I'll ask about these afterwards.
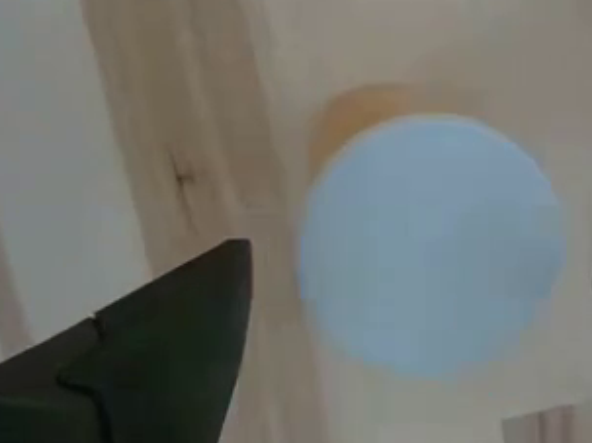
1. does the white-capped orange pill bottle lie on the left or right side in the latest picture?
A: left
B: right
B
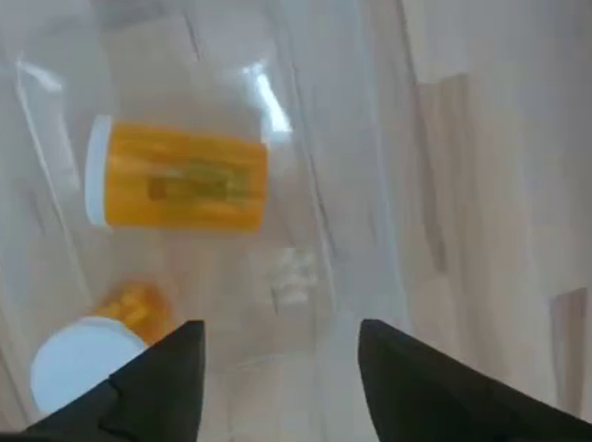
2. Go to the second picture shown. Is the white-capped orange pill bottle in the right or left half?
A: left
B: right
A
